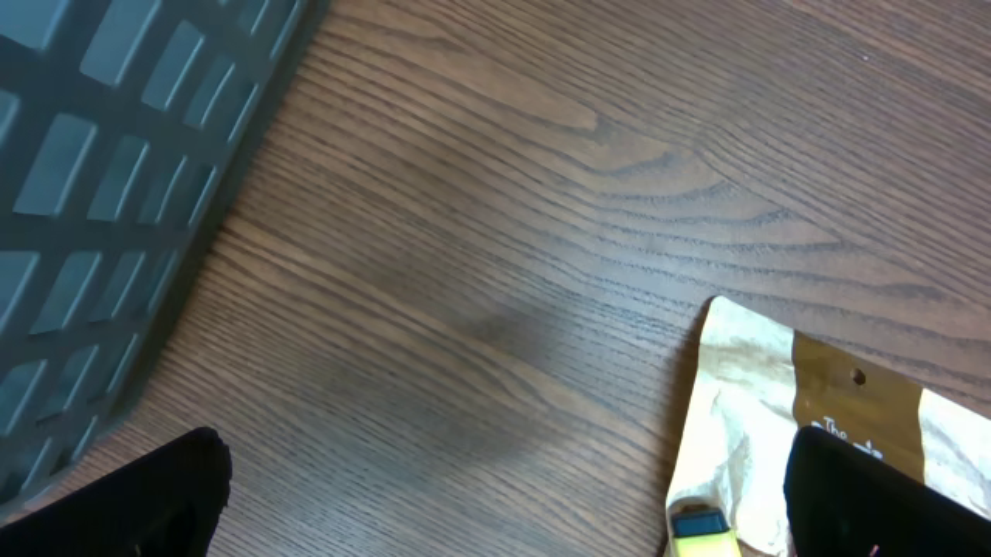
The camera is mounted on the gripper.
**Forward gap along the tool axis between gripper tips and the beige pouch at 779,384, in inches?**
4 in

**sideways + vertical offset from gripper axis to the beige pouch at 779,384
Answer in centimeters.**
right 13 cm; down 7 cm

